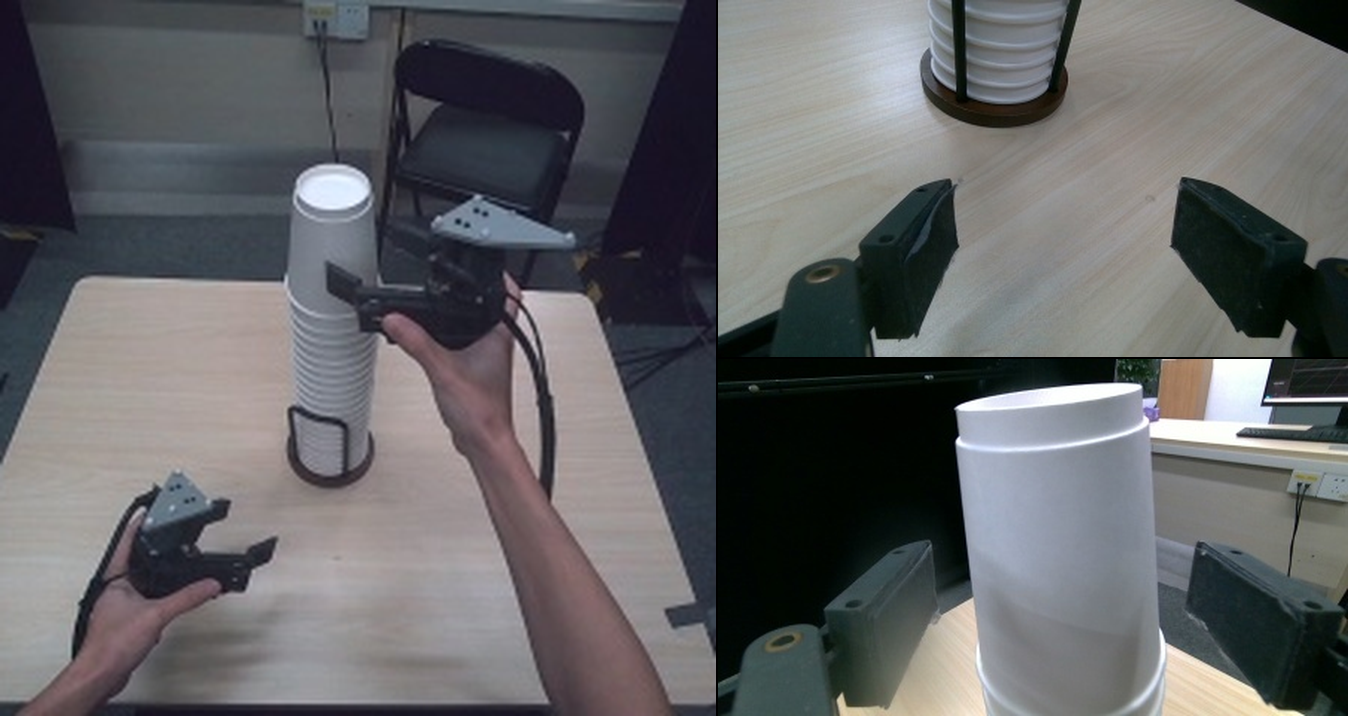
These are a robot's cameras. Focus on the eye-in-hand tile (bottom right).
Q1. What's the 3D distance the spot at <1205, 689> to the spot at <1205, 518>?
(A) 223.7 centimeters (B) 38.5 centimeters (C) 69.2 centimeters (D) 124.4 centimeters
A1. D

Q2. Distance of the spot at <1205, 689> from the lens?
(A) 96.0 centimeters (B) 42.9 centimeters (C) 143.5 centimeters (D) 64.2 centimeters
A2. B

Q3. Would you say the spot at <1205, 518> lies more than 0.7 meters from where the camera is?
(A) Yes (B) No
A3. A

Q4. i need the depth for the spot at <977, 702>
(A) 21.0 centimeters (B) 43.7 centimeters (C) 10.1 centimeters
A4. B

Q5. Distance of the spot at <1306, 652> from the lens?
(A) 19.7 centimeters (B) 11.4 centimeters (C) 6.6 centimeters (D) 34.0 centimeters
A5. C

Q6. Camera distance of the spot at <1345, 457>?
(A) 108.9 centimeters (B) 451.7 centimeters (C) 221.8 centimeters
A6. A

